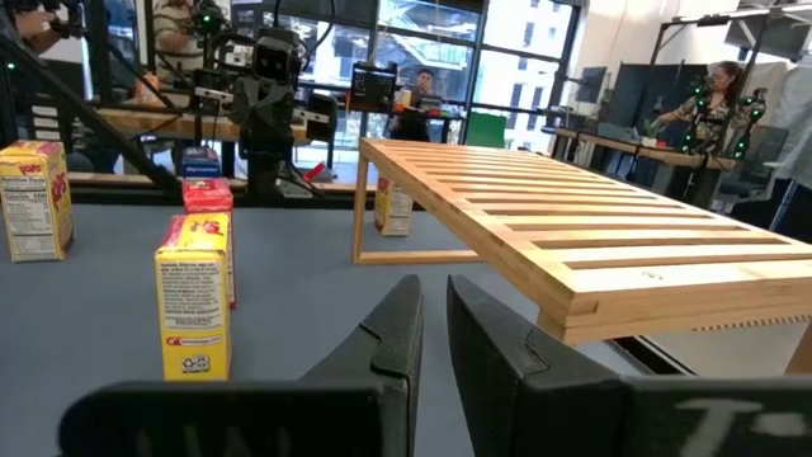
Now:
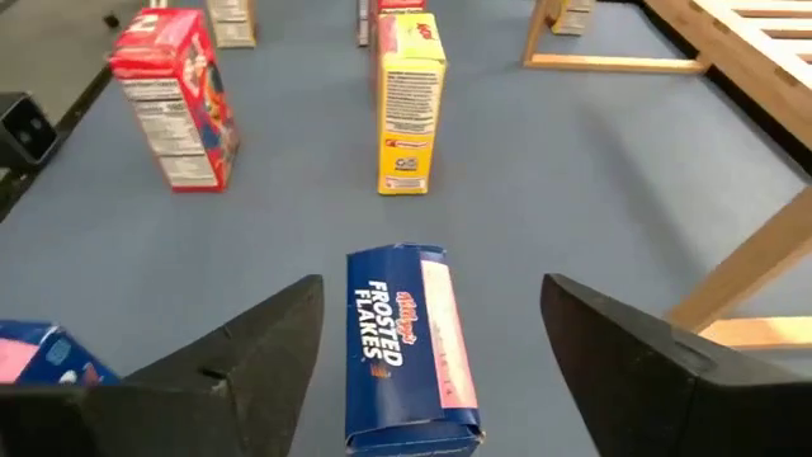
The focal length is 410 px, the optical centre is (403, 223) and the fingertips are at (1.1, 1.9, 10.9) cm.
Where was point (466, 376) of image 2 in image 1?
out of view
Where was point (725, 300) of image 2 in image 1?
out of view
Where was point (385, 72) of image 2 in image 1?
[158, 265]
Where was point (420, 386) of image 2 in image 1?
out of view
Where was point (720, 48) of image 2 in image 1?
[461, 227]
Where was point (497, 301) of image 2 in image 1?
out of view
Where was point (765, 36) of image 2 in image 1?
[484, 213]
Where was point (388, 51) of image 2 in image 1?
[165, 244]
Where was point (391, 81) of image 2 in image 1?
[166, 274]
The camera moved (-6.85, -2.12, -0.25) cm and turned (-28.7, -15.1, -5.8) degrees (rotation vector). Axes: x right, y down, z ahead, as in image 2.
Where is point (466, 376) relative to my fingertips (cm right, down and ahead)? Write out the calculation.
Same point in image 1: out of view, so can't triangulate
Depth ≈ 12.8 cm
Right of the camera = (x - centre x) * depth / focal length = (466 - 403) * 12.8 / 410 = 2.0 cm
Down from the camera = (y - centre y) * depth / focal length = (376 - 223) * 12.8 / 410 = 4.8 cm
Offset = (right, down, depth) - fingertips = (2.0, 4.8, 12.8) - (1.1, 1.9, 10.9) = (0.9, 2.9, 1.9) cm
Between the fingers? no
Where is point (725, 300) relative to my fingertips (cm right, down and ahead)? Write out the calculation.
Same point in image 1: out of view, so can't triangulate
Depth ≈ 23.2 cm
Right of the camera ≈ 18.5 cm
Down from the camera ≈ 4.4 cm
Offset = (right, down, depth) - fingertips = (18.5, 4.4, 23.2) - (1.1, 1.9, 10.9) = (17.4, 2.5, 12.3) cm
Between the fingers? no
